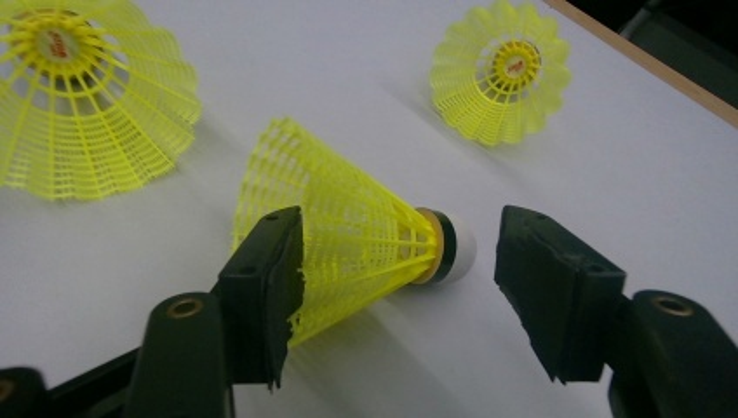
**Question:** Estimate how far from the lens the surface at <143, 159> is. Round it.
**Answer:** I'd estimate 14 cm.

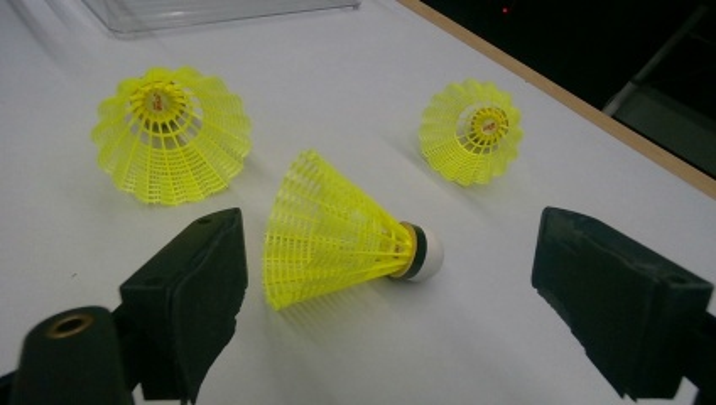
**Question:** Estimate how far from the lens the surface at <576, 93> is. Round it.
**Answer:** I'd estimate 158 cm.

